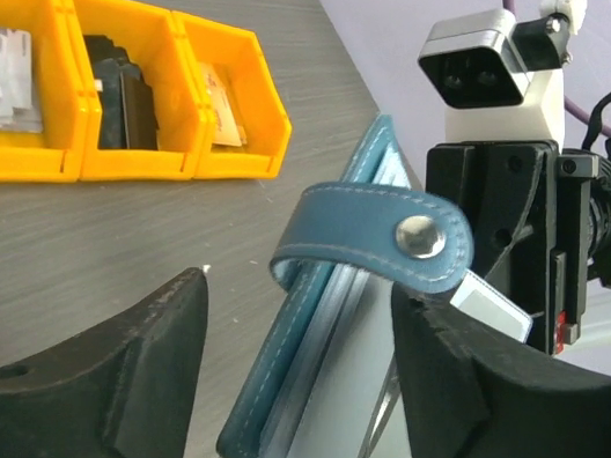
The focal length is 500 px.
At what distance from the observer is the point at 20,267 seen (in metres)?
0.404

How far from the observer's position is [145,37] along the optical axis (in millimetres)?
532

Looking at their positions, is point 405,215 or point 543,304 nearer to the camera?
point 405,215

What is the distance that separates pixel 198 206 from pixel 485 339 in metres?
0.485

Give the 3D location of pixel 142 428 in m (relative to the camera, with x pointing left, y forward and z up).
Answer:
(0.030, 0.091, -0.036)

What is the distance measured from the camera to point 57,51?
427mm

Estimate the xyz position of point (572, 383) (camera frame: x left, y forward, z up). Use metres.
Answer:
(-0.033, 0.063, -0.019)

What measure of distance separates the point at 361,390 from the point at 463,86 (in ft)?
0.507

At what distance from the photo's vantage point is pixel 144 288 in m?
0.469

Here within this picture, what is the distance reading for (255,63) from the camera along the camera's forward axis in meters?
0.606

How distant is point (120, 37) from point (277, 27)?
13.43 inches

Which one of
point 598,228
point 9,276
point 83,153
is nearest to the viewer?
point 598,228

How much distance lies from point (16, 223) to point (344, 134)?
1.701 ft

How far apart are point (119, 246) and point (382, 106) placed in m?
0.614

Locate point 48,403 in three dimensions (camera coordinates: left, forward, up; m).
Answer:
(0.030, 0.058, -0.020)

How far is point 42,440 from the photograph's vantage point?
5.7cm

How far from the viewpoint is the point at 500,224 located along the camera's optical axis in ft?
0.694

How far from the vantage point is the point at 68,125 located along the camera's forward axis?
1.381 ft

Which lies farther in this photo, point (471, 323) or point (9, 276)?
point (9, 276)

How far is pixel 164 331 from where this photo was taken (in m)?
0.105

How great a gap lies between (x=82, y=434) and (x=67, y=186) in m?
0.439

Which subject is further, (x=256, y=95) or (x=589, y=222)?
(x=256, y=95)

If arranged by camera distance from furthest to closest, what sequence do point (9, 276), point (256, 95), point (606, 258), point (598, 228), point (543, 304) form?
point (256, 95), point (9, 276), point (606, 258), point (598, 228), point (543, 304)
